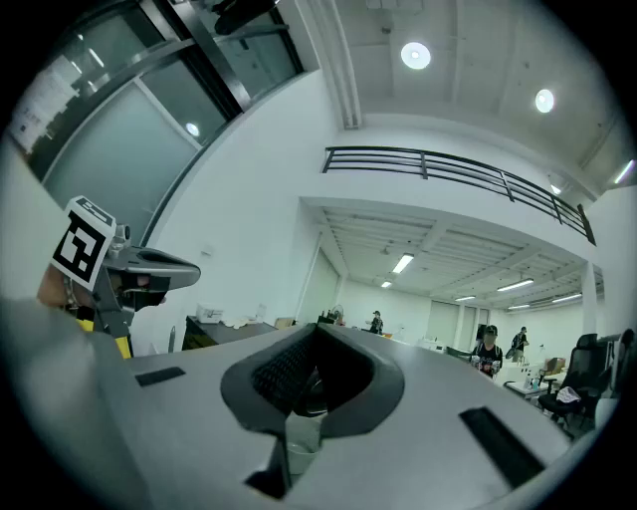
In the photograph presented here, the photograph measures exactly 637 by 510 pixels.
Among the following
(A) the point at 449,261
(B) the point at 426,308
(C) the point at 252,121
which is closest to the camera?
(C) the point at 252,121

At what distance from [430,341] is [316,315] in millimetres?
4780

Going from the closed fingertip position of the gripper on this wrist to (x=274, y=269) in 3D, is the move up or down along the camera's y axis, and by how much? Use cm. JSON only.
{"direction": "down", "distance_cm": 16.5}

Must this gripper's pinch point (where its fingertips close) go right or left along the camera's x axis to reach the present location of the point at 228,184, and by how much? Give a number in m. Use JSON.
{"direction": "left", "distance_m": 0.701}

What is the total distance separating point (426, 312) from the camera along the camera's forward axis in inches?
203.32

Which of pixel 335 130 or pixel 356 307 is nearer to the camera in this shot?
pixel 335 130

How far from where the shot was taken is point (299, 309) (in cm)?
263.6

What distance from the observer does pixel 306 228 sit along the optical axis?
242.6 cm

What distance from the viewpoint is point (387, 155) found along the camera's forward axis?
2069mm

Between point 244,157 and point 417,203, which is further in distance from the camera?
point 417,203

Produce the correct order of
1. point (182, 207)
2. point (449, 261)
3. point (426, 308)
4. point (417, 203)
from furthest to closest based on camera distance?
point (426, 308), point (449, 261), point (417, 203), point (182, 207)

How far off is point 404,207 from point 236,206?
1770 millimetres

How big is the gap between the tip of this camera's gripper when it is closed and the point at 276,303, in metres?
2.060

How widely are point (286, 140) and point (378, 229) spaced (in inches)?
82.73

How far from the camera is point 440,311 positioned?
16.258 ft

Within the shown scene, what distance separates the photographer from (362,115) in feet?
8.397

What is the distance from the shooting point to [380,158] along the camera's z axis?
2095 mm

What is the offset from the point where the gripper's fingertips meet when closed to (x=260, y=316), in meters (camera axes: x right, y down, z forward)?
(-0.434, 0.437, 0.943)

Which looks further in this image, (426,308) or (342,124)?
(426,308)

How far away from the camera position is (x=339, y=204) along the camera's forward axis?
1954 millimetres

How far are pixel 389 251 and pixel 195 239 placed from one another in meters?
2.804

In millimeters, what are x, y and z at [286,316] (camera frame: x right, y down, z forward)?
(-520, 1045, 2295)

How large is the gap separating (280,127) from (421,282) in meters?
5.563

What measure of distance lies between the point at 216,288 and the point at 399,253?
137.93 inches

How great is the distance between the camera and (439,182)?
146.4cm

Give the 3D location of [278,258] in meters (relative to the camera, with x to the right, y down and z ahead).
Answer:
(-0.506, 0.082, 1.855)

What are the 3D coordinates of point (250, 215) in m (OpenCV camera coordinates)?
(-0.635, -0.341, 1.312)
